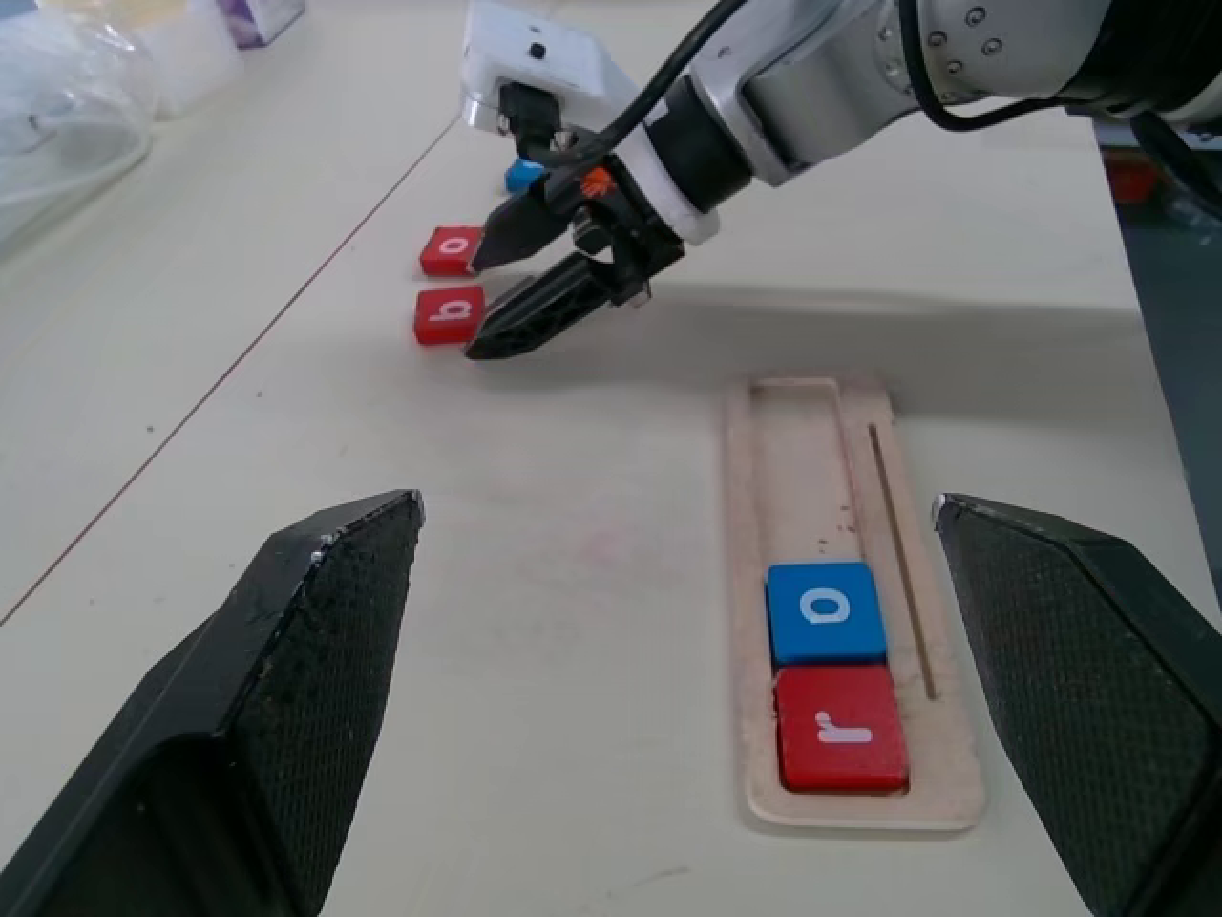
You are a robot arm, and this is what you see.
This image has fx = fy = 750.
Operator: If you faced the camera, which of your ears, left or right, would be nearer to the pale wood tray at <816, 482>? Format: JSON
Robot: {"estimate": "left"}
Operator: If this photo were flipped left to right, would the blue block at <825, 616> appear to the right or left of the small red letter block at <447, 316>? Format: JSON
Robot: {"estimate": "left"}
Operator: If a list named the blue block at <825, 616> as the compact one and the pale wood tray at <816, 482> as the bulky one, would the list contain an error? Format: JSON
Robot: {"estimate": "no"}
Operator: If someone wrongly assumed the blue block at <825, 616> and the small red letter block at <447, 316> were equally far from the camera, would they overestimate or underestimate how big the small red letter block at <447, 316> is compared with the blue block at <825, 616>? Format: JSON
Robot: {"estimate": "underestimate"}
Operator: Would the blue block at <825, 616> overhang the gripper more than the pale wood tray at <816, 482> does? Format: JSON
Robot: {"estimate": "no"}
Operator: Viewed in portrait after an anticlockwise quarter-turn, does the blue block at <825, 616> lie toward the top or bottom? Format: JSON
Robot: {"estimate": "top"}
